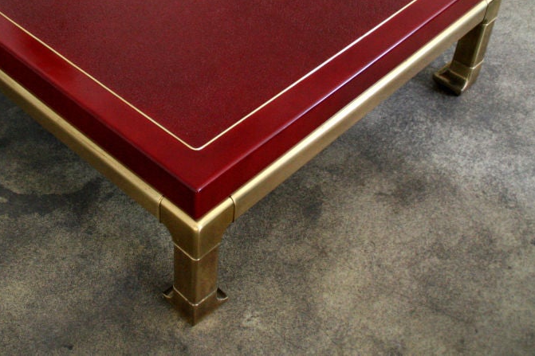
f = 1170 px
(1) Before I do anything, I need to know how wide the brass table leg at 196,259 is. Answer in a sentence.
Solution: Edge to edge, the brass table leg at 196,259 spans 9.3 centimetres.
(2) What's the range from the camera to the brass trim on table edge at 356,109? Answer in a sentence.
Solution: The brass trim on table edge at 356,109 is at a depth of 265.7 centimetres.
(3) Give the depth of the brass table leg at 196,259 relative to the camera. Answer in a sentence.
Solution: The brass table leg at 196,259 is at a depth of 244.9 centimetres.
